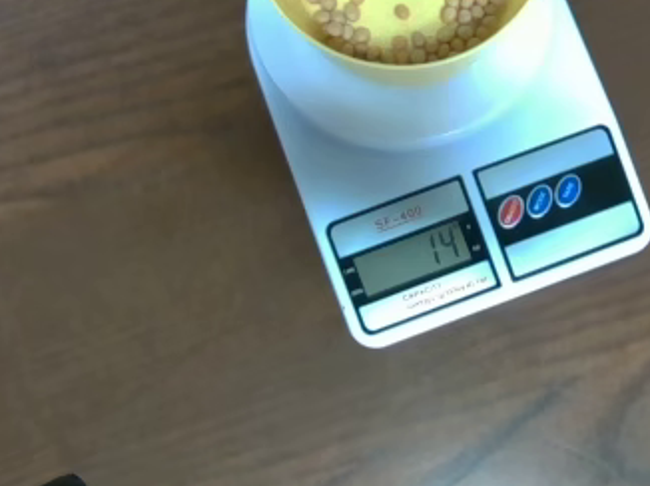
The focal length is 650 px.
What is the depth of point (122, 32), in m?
0.336
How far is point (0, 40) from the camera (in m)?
0.337
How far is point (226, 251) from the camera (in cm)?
32.4
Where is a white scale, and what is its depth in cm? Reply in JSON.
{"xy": [467, 178], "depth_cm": 30.3}
